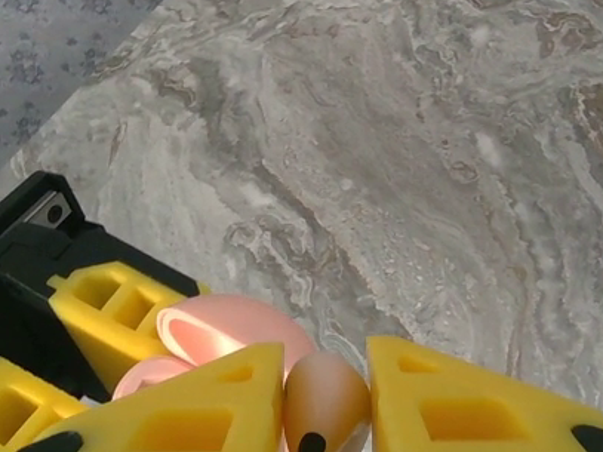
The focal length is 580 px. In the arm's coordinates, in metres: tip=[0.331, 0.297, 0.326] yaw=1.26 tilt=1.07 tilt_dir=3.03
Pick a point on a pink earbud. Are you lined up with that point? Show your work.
Pink earbud: pixel (325, 405)
Where the gripper would land if it went straight down: (325, 366)
Error right in the picture: about 0.001 m
Error up in the picture: about -0.007 m
Picture right, in the arm's axes = (cos(yaw), sin(yaw)) = (cos(1.26), sin(1.26)) = (0.306, 0.952)
Picture up, in the arm's axes = (-sin(yaw), cos(yaw)) = (-0.952, 0.306)
Move = error right * picture right + error up * picture up = 0.001 * (0.306, 0.952) + (-0.007) * (-0.952, 0.306) = (0.007, -0.001) m
Target = tip + move = (0.331, 0.297) + (0.007, -0.001) = (0.338, 0.296) m
Distance to move = sqrt(0.007^2 + (-0.001)^2) = 0.007 m
Lined up (within 0.02 m)? 0.007 < 0.02, so yes
